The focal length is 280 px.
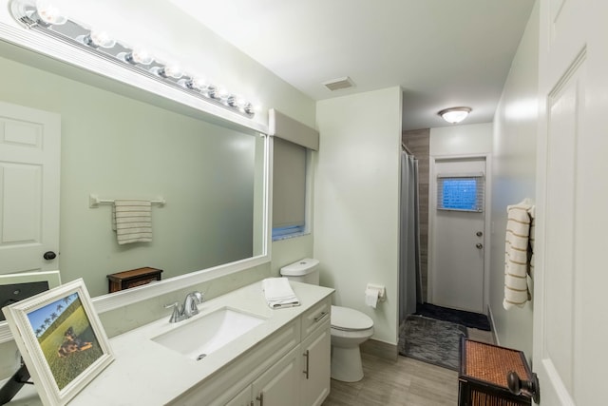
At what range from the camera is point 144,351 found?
42.9 inches

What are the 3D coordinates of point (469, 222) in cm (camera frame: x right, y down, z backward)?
(215, 25, -358)

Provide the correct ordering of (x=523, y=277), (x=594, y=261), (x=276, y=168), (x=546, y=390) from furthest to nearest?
(x=276, y=168) > (x=523, y=277) > (x=546, y=390) > (x=594, y=261)

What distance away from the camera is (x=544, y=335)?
727mm

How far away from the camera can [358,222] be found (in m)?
2.62

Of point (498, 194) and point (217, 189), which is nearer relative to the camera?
point (217, 189)

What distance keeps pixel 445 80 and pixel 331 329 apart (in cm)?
221

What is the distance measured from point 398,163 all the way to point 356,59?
0.93 metres

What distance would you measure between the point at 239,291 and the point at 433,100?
253 cm

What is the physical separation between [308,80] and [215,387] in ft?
7.27

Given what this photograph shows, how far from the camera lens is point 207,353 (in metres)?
1.38

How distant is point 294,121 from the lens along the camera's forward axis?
2.36m

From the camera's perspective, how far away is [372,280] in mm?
2553

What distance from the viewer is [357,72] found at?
7.23 ft

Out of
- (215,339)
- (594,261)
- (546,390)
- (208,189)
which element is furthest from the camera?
(208,189)

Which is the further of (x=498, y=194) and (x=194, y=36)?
(x=498, y=194)

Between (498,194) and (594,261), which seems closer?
(594,261)

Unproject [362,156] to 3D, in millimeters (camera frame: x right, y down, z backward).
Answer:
(549, -437, -2590)

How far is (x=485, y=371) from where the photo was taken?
1.21 meters

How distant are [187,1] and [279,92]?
0.96 meters

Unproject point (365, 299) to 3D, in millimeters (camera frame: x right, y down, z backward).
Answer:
(568, 899, -2559)

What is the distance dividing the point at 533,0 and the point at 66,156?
2.30 metres

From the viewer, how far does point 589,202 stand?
0.47 m
